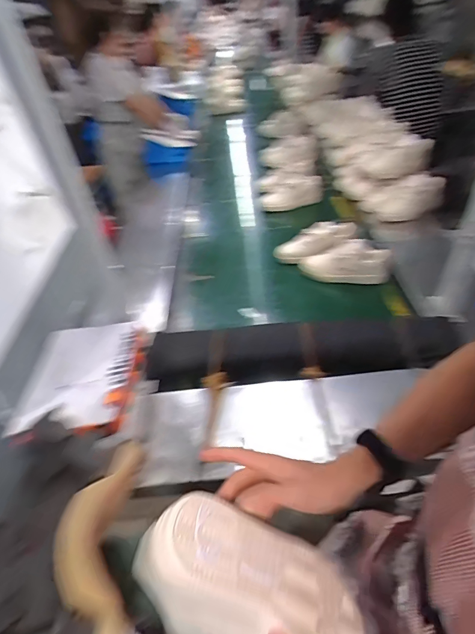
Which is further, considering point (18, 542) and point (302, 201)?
point (302, 201)

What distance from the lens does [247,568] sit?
1.231 ft

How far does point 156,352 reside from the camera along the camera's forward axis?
1.016 m

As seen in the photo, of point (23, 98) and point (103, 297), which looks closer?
point (23, 98)

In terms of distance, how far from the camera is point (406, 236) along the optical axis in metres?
1.311

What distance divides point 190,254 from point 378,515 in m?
1.166

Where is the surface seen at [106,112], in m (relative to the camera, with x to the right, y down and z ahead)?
(-0.735, -1.147, 2.143)

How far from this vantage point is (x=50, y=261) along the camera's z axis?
102.2 centimetres

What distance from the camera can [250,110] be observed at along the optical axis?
2594 millimetres

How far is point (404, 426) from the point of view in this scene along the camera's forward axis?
0.429 metres

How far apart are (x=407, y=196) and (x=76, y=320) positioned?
118.5 cm

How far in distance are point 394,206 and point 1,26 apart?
1.197m

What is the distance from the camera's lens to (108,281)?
1.082m

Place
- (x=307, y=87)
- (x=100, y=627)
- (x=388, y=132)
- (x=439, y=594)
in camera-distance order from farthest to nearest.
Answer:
(x=307, y=87) > (x=388, y=132) > (x=439, y=594) > (x=100, y=627)

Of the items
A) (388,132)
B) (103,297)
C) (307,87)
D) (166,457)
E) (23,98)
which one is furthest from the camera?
(307,87)

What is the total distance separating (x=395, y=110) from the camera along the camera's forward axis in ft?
5.508

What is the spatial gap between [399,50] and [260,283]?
52.46 inches

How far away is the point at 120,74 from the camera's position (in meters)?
1.948

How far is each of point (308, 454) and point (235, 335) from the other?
358mm

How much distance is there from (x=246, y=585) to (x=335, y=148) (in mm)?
1755

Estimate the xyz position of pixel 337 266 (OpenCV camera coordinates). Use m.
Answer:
(0.317, -0.159, 1.206)

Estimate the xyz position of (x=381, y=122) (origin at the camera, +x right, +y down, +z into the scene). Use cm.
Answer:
(58.4, -78.9, 154.8)
